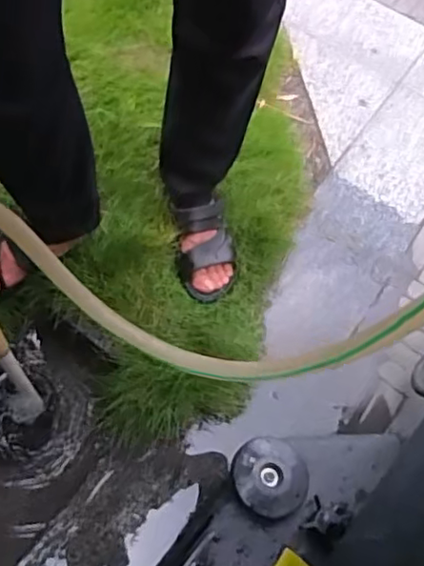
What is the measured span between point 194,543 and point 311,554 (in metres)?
0.14

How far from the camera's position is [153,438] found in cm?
90.7

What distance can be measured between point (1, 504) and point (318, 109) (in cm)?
98.5

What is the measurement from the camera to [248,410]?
100.7cm

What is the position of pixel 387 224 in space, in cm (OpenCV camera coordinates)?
(33.1, -11.4, 120.9)

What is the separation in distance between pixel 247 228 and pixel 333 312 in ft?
0.68

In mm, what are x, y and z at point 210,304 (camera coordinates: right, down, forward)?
(-5, 35, 1040)

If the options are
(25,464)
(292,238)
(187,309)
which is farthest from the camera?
(292,238)

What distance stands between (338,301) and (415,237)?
23.7 centimetres

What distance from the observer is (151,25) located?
1.28 m

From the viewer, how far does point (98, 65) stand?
1169 millimetres

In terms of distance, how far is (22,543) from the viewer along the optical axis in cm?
88.5

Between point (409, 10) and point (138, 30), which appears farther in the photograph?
point (409, 10)

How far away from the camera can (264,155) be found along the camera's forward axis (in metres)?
1.18

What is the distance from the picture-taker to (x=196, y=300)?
1.04 metres

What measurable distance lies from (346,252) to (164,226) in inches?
13.92

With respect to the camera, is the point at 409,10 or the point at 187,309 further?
the point at 409,10

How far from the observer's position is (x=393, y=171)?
127.0cm

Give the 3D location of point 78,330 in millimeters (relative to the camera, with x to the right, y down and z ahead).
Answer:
(-210, 73, 944)

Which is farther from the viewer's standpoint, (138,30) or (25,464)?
(138,30)

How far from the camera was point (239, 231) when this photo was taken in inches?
42.78

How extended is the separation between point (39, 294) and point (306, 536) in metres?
0.51

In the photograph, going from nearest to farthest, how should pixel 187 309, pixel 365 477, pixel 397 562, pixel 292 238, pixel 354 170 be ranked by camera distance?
pixel 397 562, pixel 365 477, pixel 187 309, pixel 292 238, pixel 354 170
